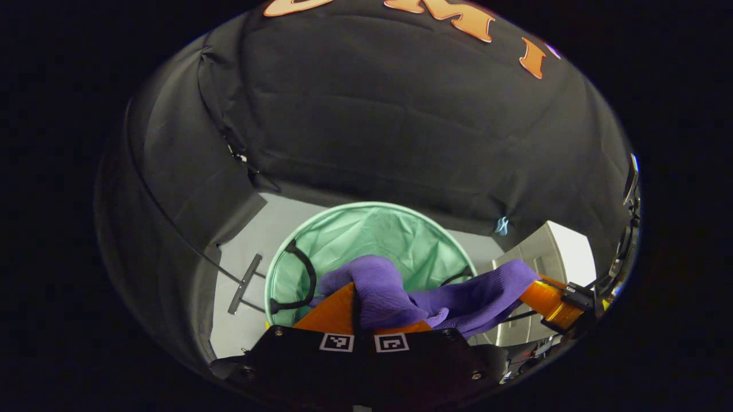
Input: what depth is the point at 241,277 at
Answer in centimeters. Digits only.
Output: 49.5
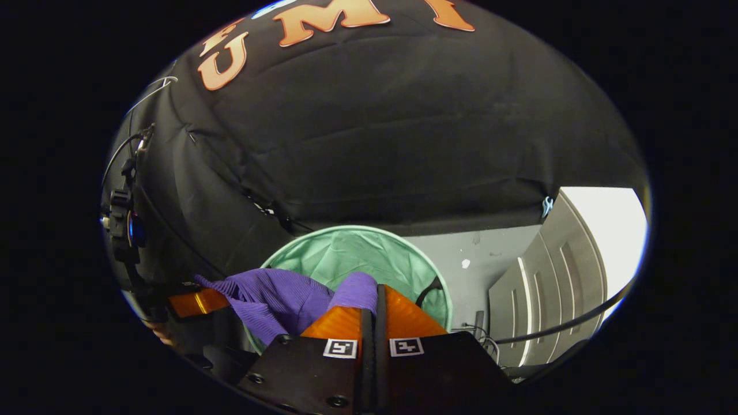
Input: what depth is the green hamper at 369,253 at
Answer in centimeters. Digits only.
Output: 42.8
